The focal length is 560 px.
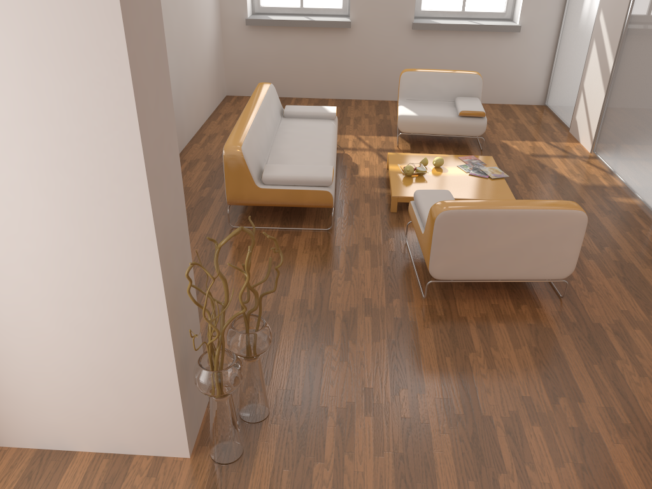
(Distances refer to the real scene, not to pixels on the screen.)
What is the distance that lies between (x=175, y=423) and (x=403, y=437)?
40.9 inches

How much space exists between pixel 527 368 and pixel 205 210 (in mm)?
2796

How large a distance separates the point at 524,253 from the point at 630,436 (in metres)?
1.15

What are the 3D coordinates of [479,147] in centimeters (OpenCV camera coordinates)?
(165, -104, 607)

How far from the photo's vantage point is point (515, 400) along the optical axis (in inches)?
112

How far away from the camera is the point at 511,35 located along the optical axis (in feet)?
23.4

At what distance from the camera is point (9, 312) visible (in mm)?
2161

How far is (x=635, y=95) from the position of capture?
5.09 meters

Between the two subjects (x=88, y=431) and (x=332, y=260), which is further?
(x=332, y=260)

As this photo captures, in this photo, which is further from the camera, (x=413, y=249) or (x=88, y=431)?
(x=413, y=249)

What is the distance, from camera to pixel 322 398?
284 centimetres

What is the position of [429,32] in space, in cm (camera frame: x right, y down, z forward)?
(131, -269, 717)

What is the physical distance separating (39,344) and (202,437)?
2.77 ft

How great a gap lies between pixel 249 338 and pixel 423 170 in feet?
9.75

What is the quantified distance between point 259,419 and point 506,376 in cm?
132

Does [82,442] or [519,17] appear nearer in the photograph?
[82,442]

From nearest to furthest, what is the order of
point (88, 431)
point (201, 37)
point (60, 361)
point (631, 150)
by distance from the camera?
point (60, 361) < point (88, 431) < point (631, 150) < point (201, 37)

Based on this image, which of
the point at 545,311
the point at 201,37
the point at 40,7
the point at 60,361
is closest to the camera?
the point at 40,7

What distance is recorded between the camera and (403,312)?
348cm

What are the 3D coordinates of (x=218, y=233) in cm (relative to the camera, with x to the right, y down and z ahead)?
(-82, -8, 431)

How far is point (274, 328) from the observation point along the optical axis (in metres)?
3.32

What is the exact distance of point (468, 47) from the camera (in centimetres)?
723

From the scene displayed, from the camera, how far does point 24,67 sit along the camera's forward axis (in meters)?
1.69
